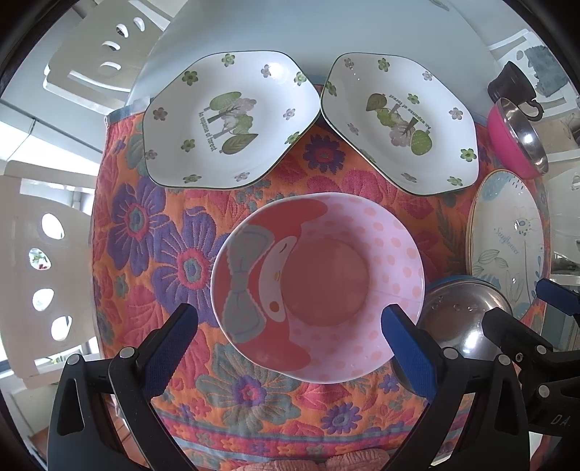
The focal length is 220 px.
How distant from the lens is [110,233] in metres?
0.22

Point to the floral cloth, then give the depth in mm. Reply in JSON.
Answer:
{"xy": [144, 232], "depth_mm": 222}

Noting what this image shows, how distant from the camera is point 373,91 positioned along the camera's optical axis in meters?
0.20

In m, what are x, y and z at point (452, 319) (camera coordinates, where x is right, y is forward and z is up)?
(0.176, 0.179, -0.083)

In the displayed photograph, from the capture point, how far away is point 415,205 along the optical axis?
201mm

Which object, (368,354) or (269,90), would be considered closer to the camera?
(368,354)

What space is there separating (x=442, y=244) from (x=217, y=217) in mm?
240

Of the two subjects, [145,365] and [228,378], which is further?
[228,378]

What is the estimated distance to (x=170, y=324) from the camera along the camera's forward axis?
0.08 meters

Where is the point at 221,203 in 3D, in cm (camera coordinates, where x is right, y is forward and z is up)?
(-6.7, 21.6, 3.9)

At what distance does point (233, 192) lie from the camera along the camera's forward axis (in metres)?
0.22

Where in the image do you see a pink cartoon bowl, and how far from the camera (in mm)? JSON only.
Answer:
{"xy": [319, 286], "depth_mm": 200}

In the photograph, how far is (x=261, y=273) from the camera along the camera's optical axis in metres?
0.18

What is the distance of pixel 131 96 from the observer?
266 millimetres

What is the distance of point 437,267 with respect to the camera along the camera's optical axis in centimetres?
19.8

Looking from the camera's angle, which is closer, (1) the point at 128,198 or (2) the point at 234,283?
(2) the point at 234,283

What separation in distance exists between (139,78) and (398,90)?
448 mm

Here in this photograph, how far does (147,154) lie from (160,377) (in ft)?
0.72

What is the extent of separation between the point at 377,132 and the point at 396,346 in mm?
206
